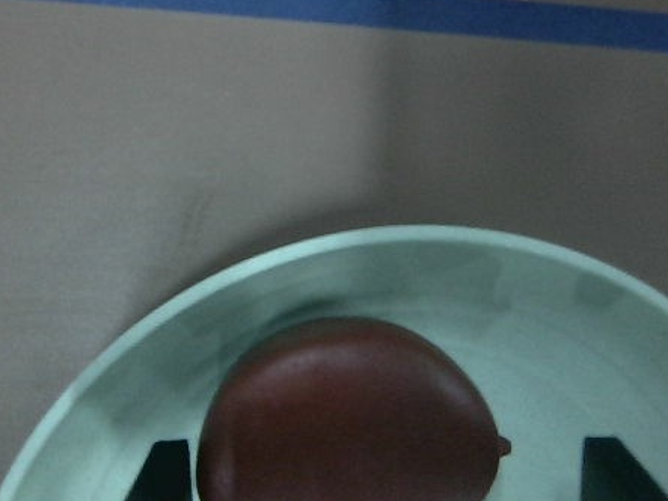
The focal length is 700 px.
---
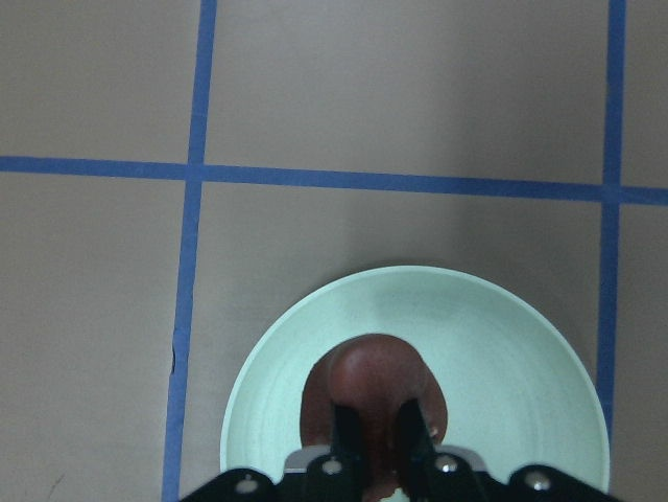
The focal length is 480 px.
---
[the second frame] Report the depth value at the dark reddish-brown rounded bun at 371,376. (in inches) 5.7 inches.
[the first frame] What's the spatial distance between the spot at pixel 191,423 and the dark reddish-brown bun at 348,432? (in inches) 1.9 inches.
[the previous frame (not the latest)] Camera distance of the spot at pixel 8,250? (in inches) 6.6 inches.
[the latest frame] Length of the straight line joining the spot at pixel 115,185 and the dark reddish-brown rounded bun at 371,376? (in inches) 8.6 inches.
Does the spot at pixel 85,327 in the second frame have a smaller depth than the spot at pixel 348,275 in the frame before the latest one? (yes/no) No.
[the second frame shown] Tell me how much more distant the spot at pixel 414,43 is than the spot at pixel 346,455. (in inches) 6.5 inches.
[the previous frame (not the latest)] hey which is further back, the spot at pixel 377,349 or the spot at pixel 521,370 The spot at pixel 521,370.
